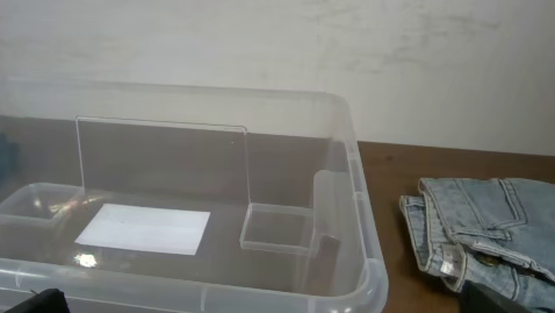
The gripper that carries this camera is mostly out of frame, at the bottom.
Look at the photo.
Does reaching the container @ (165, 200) mean moving the hand left or right?
left
Which way is the jeans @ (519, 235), left or right of the gripper jaws?
right
how far forward along the approach axis is the container relative to the finger tips
Give it in centimeters.
about 31.4 cm
How far forward until the jaws are level with the jeans in centimeters?
about 22.1 cm
